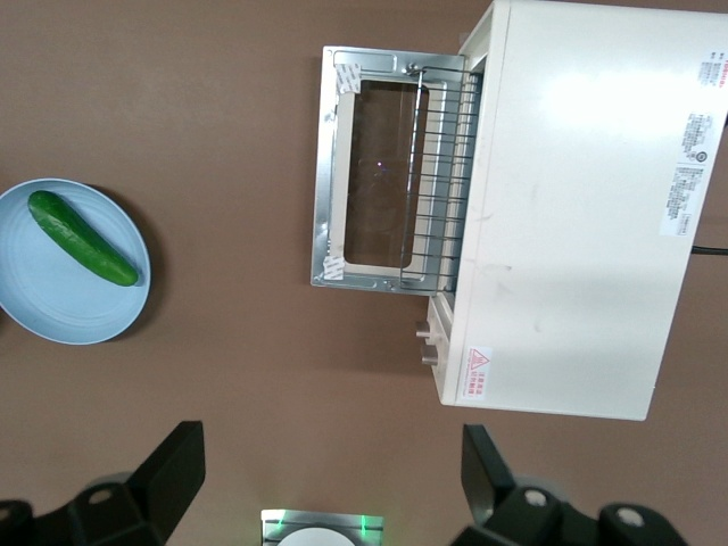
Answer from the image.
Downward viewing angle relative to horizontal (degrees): 76 degrees
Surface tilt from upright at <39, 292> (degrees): 81 degrees
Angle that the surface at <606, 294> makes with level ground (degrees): 1 degree
